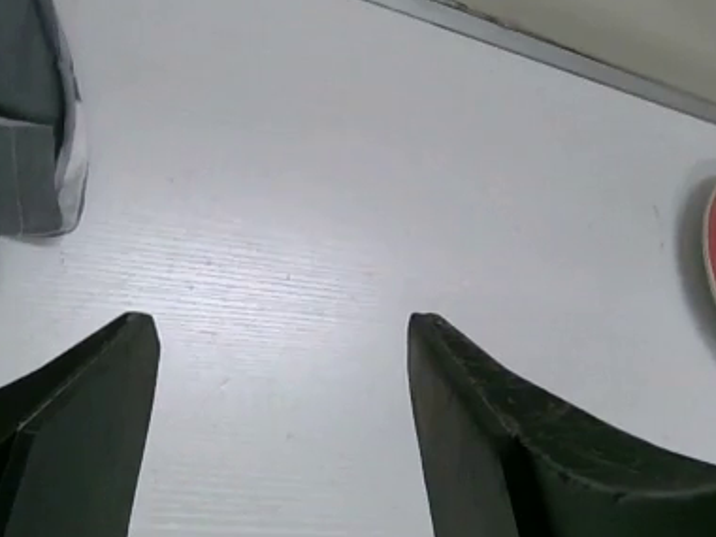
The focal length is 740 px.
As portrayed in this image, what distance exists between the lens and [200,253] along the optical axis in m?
0.448

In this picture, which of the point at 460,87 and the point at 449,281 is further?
the point at 460,87

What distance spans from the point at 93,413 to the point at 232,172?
0.378m

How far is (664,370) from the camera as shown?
0.657m

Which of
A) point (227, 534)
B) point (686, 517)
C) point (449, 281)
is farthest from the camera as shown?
point (449, 281)

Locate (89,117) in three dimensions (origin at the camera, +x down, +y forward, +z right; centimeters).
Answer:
(-9.0, 42.9, -16.1)

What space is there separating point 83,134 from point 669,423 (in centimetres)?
52.4

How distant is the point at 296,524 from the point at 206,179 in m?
0.219

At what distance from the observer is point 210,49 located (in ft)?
1.590

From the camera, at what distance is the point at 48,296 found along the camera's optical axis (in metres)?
0.396

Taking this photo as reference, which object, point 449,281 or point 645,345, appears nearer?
point 449,281

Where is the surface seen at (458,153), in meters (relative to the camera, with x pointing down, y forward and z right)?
(-0.090, 0.582, 0.078)

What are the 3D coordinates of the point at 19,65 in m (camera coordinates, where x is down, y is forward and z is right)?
(-0.112, 0.388, -0.186)

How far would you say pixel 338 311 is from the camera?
0.491 meters

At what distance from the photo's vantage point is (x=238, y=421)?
0.440m

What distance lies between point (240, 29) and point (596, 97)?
1.184 feet

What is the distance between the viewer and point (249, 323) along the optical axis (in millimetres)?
457

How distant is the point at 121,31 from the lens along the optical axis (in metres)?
0.454

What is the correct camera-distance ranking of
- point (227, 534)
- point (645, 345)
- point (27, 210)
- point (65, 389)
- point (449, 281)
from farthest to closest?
1. point (645, 345)
2. point (449, 281)
3. point (227, 534)
4. point (27, 210)
5. point (65, 389)

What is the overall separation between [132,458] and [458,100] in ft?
1.688

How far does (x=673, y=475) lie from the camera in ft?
0.225

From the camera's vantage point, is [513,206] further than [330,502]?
Yes

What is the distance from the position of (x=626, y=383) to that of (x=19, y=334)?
47.2 cm
